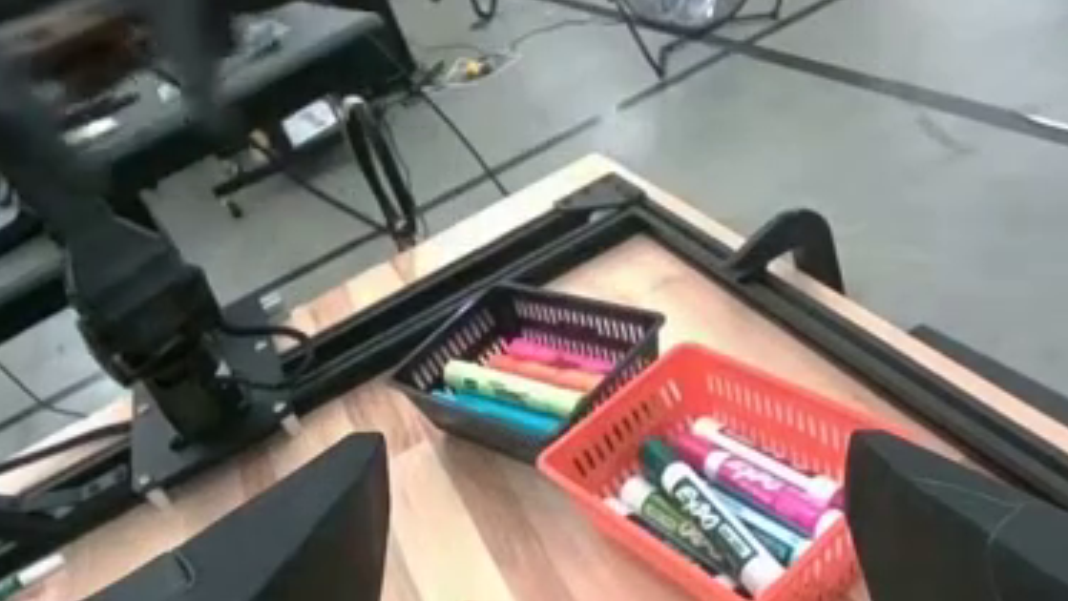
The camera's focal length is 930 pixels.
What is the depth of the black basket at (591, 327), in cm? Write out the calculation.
Real span ≈ 12.7 cm
Edges: (445, 429), (598, 300)
Span in pixels = √((598 - 445)² + (429 - 300)²) = 200 px
Distance = focal length · real span / span in pixels = 930 · 12.7 / 200 = 59.1 cm
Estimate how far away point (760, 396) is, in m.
0.478
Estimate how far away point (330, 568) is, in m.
0.084
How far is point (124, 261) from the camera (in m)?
0.620
